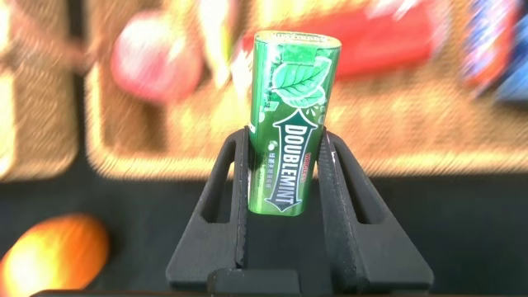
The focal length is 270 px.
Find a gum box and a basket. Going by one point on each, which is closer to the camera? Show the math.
Gum box: at (289, 123), depth ≈ 10.6 cm
Basket: at (371, 123), depth ≈ 24.7 cm
Compare the depths: 10.6 < 24.7
Closer: gum box
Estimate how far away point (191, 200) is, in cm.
27.5
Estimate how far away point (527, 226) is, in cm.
22.8
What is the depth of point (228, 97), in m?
0.266
